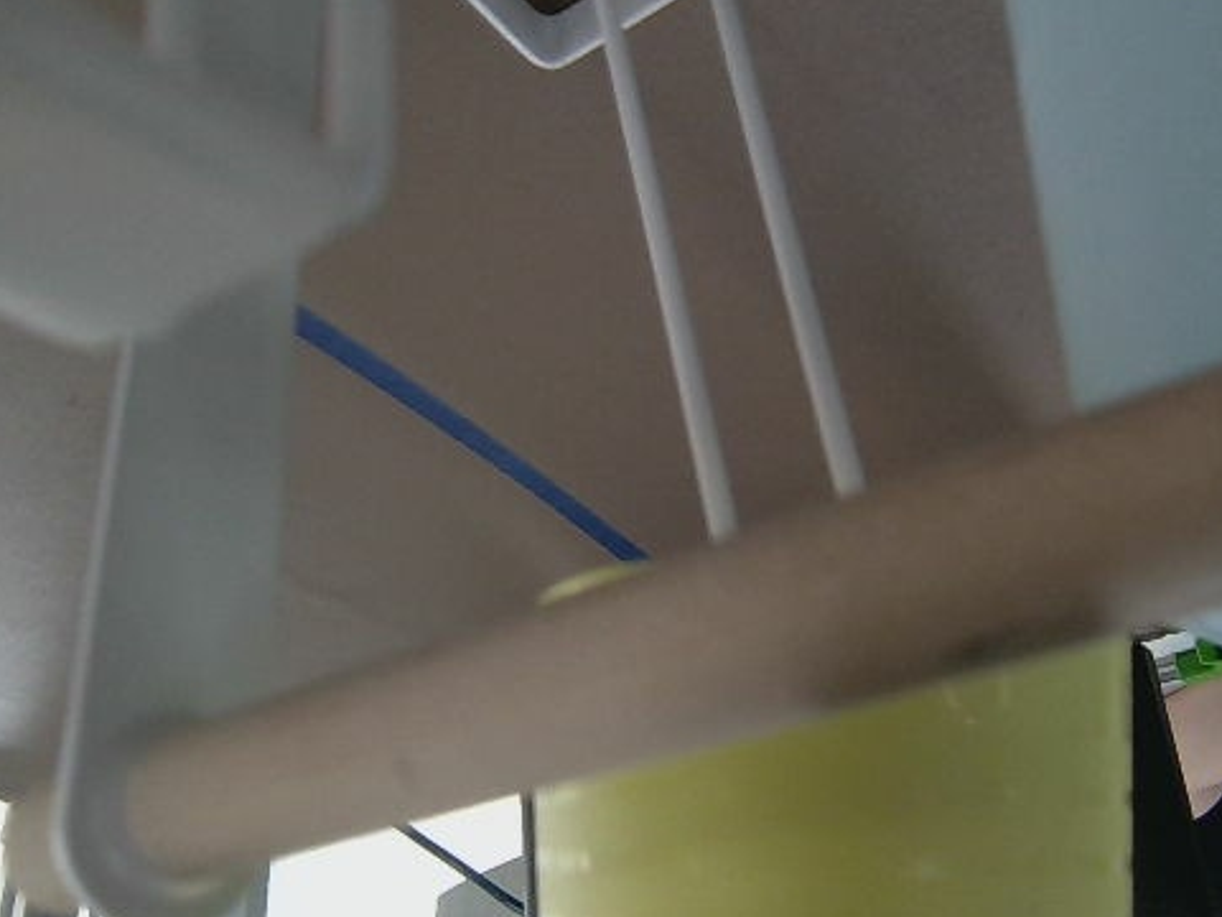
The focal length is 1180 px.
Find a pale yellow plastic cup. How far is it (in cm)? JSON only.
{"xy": [879, 897], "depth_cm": 8.7}
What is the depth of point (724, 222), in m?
0.292
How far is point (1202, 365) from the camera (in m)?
0.107
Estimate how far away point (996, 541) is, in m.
0.067
